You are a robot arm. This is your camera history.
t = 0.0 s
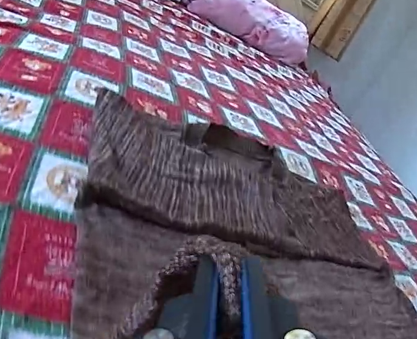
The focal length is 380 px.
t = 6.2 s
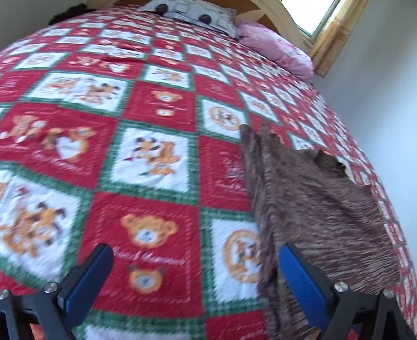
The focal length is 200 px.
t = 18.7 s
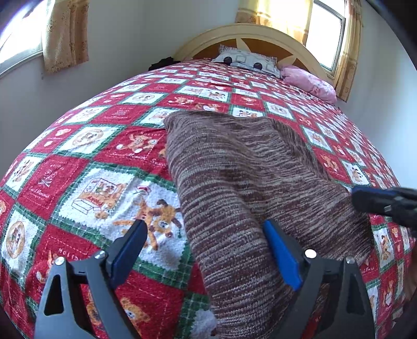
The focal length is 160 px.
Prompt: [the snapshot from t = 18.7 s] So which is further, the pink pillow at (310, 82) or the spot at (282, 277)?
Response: the pink pillow at (310, 82)

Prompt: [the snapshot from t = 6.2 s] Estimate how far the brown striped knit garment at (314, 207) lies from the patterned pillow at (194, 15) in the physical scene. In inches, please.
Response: 49.3 inches

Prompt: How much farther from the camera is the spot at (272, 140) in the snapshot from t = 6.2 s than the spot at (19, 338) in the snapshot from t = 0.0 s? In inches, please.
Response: 2.3 inches

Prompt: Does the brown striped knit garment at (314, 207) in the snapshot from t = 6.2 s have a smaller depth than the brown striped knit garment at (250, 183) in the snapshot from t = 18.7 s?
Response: no

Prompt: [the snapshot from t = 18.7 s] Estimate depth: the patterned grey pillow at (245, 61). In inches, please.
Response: 43.8 inches

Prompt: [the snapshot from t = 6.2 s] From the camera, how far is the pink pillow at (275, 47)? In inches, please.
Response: 42.1 inches

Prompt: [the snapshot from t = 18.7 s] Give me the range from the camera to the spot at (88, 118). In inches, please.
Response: 9.8 inches

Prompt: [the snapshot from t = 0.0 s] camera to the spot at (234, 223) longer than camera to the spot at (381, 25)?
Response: no

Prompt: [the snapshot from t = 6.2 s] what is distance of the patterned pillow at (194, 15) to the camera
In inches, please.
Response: 37.5 inches

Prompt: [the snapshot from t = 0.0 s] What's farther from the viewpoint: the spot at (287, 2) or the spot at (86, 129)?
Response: the spot at (287, 2)

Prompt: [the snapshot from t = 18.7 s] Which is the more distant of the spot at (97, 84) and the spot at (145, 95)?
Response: the spot at (97, 84)

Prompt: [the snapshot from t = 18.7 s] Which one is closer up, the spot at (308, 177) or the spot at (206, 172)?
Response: the spot at (206, 172)

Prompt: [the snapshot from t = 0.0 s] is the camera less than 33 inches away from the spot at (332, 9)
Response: no

